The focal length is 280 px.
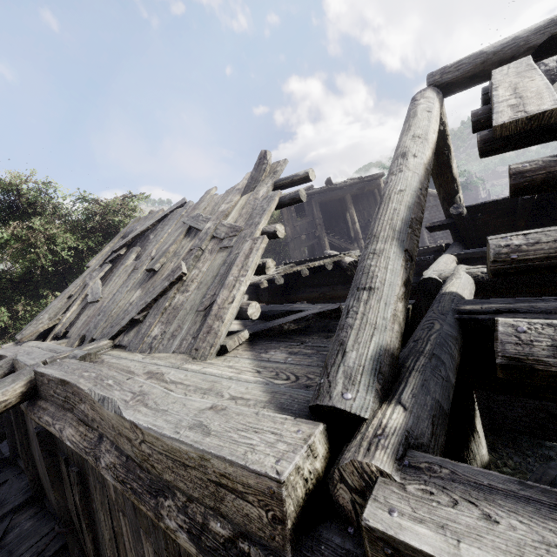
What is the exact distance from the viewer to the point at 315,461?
4.69 feet

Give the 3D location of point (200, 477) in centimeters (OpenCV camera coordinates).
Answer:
(-46, 117, 164)

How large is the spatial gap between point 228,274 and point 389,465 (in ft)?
11.0

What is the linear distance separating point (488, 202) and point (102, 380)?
777cm

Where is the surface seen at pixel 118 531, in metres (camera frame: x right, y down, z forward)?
(-1.68, 2.65, 2.92)

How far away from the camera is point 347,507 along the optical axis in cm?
126

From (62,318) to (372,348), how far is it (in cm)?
810

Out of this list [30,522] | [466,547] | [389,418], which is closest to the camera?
[466,547]

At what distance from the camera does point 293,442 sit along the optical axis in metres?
1.43

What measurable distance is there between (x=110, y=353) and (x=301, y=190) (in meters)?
4.09

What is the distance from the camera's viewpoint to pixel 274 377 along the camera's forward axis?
8.04ft

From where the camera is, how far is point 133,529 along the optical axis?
8.65ft

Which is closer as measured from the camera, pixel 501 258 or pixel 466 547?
pixel 466 547

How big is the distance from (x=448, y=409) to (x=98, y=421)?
9.88 feet

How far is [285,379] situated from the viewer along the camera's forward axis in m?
2.37

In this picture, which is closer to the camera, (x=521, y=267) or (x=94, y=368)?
(x=521, y=267)

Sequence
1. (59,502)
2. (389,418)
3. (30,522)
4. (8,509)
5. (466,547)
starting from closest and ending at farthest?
(466,547), (389,418), (59,502), (30,522), (8,509)

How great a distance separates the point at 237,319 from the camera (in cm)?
496

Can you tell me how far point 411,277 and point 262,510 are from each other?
180 cm

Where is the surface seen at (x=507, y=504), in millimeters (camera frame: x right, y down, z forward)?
(759, 747, 921)

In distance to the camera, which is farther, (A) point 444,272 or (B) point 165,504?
(A) point 444,272

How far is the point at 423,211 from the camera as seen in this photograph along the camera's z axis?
270cm

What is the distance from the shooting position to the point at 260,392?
2.20 metres
